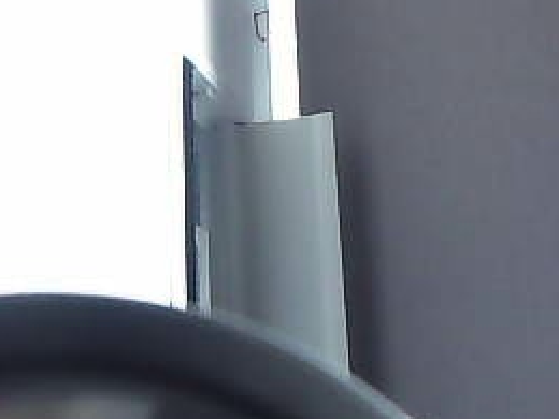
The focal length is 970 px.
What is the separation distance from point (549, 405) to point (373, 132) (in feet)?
0.613

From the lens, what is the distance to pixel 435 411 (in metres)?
0.520

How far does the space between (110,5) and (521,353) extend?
26.9 cm

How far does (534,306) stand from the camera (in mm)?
522

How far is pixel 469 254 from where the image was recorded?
0.543 m

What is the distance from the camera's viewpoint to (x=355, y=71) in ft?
1.991

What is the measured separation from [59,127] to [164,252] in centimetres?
9.5

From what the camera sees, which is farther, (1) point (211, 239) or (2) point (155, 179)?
(1) point (211, 239)

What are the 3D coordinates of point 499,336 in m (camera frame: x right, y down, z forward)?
(0.115, 0.067, 0.522)

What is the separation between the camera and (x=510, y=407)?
1.665ft

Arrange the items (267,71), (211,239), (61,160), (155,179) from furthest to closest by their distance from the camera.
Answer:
(267,71) > (211,239) > (155,179) > (61,160)

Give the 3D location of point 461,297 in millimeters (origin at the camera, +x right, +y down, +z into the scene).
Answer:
(97, 48, 537)

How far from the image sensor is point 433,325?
537mm

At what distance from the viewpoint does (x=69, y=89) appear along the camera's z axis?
0.398 meters

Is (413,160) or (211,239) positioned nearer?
(211,239)

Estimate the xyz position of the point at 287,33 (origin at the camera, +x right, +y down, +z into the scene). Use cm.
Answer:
(0.4, -11.0, 64.0)

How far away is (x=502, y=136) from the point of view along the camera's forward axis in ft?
1.840

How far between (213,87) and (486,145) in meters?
0.154

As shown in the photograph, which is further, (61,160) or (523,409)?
(523,409)

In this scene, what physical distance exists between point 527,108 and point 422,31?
8.1 centimetres

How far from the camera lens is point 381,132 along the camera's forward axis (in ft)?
1.928

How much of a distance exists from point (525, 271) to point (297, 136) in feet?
0.479

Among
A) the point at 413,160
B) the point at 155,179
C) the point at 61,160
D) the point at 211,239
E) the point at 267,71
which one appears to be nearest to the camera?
the point at 61,160
